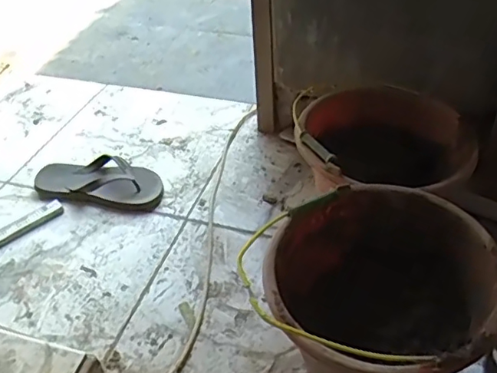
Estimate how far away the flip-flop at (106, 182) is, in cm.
104.3
